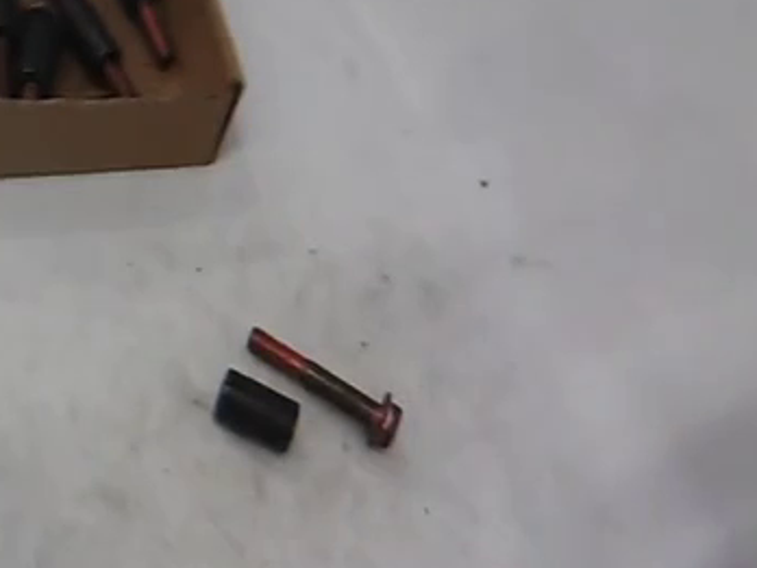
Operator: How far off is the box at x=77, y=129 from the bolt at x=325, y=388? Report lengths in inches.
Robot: Around 5.0 inches, point to point.
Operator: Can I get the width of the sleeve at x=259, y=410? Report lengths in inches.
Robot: 0.8 inches or so.
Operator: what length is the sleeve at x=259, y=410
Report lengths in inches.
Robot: It's 1.1 inches long.
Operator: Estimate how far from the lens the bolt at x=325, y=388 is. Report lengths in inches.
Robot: Approximately 14.9 inches.
